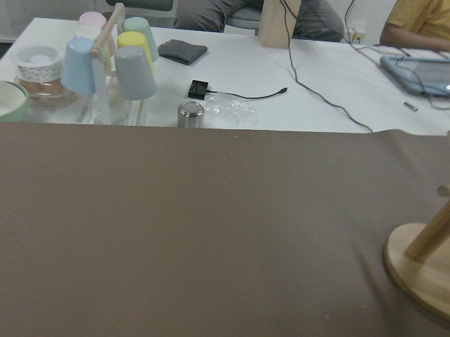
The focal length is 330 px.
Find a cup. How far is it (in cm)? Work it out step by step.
Pixel: (135, 77)
Opposite edges: (129, 46), (140, 100)
Apparent span = √((140 − 129)² + (100 − 46)²) = 55 px
True span ≈ 10.7 cm
Depth = focal length × true span ÷ apparent span = 330 × 10.7 ÷ 55 = 64.2 cm
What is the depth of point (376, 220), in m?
0.46
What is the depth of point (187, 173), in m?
0.48
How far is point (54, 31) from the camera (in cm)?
102.2
